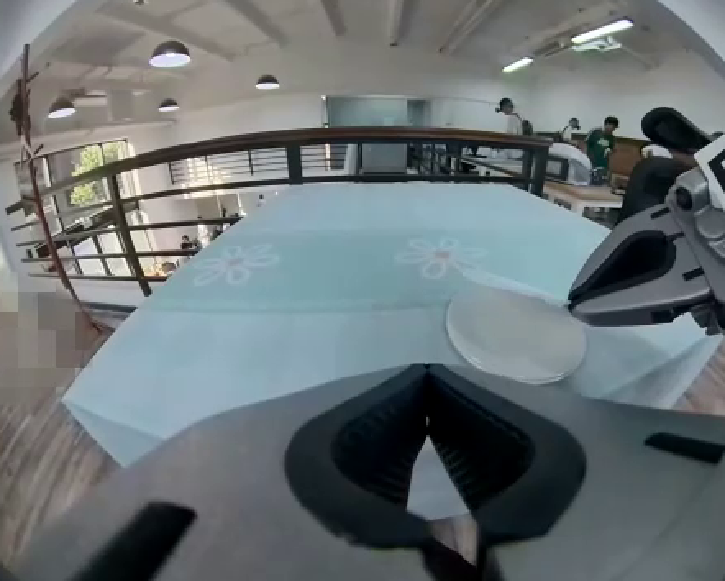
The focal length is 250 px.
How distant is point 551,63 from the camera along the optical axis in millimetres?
2953

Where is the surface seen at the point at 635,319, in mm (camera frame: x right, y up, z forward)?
(183, -31, 108)

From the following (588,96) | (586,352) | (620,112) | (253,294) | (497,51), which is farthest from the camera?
(497,51)

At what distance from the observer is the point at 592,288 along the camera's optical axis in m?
0.14

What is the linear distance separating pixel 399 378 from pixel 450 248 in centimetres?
37.7

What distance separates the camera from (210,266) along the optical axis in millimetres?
428

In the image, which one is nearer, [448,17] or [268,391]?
[268,391]

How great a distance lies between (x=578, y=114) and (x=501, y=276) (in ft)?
19.11

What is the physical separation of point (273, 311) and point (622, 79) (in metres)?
5.76

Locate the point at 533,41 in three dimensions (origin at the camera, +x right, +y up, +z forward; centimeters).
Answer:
(303.6, 470.6, 246.3)

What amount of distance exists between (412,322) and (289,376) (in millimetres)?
140

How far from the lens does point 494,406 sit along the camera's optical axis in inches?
2.78

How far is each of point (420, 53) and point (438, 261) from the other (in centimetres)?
651.0

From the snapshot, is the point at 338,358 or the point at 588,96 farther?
the point at 588,96

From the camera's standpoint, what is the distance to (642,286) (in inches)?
4.11

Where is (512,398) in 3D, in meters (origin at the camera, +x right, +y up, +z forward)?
(0.047, -0.038, 0.071)

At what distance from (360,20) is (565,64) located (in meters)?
4.57

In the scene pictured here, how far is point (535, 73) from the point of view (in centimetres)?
350.1

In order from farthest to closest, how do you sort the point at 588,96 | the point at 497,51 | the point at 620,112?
the point at 497,51 > the point at 588,96 > the point at 620,112

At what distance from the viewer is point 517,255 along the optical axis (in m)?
0.38

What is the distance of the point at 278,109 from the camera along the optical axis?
4.79 meters

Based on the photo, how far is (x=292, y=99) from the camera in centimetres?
468.5
